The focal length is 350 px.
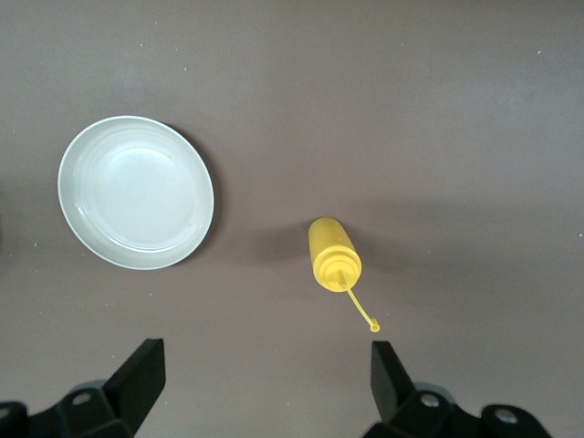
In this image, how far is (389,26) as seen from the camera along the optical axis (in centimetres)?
41.9

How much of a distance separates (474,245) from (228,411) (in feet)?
1.468

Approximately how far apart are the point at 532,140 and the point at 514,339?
0.290 meters

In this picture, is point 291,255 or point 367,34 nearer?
point 367,34

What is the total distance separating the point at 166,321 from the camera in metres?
0.516

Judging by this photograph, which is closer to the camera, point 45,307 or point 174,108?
point 174,108

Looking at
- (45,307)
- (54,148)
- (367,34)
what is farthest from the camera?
(45,307)

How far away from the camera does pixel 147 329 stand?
1.706 ft

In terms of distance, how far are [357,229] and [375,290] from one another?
0.095 m

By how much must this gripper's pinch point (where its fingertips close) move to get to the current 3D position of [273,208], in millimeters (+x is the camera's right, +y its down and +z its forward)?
(-17, -76, 310)

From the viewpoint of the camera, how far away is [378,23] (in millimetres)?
418

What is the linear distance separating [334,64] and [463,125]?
180mm

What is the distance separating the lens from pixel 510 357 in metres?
0.527

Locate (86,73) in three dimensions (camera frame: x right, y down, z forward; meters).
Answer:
(-0.258, -0.183, 0.434)

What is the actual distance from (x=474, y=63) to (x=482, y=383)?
463 millimetres

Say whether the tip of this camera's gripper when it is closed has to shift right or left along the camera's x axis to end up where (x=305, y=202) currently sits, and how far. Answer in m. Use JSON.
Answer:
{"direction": "right", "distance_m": 0.025}

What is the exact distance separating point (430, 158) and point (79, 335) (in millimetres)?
561

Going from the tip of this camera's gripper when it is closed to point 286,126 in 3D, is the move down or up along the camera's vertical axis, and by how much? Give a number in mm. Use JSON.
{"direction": "up", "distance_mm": 179}

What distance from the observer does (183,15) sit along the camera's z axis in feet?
1.371

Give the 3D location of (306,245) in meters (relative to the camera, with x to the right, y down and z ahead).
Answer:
(0.016, 0.035, 0.486)

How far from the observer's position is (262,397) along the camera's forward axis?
1.795 ft

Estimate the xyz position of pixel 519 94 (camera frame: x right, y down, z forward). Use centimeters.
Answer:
(28.1, -15.7, 43.6)

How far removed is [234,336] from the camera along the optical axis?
20.54 inches

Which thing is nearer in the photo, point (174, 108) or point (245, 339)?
point (174, 108)

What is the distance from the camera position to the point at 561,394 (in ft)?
1.781

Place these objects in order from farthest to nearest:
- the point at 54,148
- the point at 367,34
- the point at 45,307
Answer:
the point at 45,307, the point at 54,148, the point at 367,34

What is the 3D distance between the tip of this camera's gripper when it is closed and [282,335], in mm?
374
